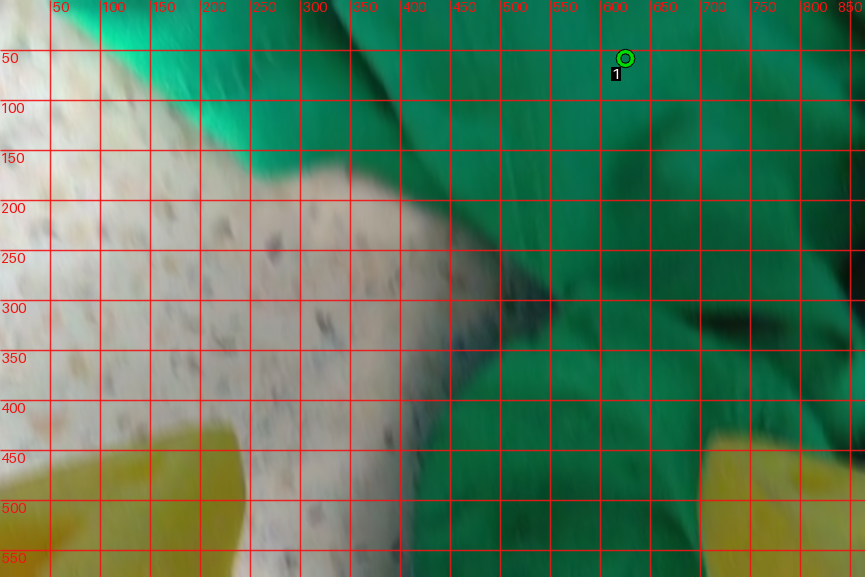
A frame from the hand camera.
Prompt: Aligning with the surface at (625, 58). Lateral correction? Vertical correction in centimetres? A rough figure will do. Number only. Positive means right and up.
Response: (+2, +3)

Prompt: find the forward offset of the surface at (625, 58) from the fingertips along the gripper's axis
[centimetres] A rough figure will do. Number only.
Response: 5

